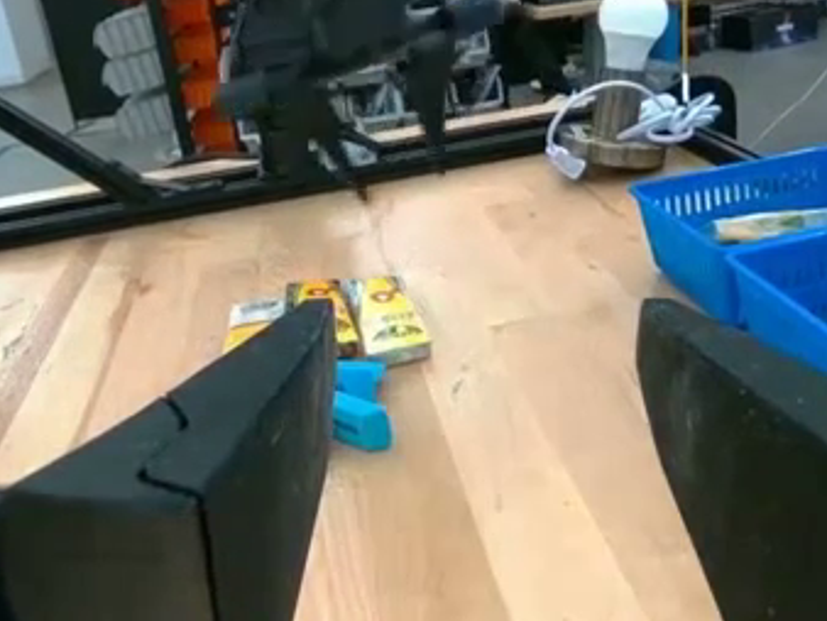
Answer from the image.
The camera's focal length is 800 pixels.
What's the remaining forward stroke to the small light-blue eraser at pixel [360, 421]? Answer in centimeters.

22.2 cm.

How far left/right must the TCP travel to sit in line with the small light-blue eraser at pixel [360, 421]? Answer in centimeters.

3.5 cm left.

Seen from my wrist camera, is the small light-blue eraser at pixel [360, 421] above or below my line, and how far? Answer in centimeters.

17.8 cm down.

